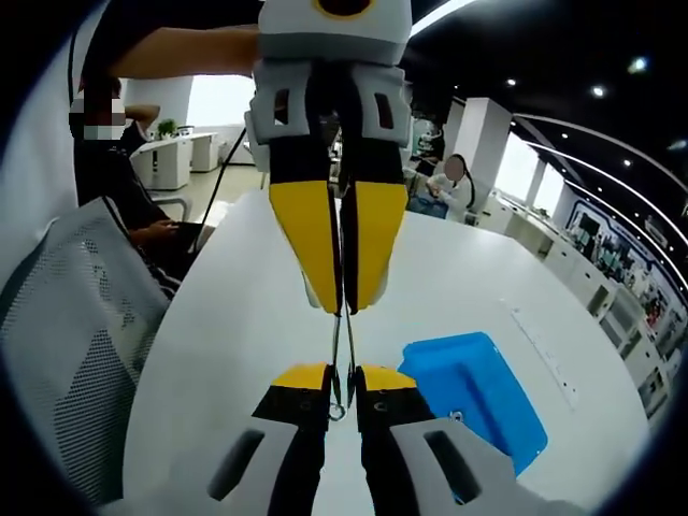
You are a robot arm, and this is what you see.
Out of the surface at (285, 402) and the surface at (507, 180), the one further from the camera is the surface at (507, 180).
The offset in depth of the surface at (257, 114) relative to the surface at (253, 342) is -14.3 centimetres.
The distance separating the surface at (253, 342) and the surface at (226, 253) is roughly 18.6 centimetres.
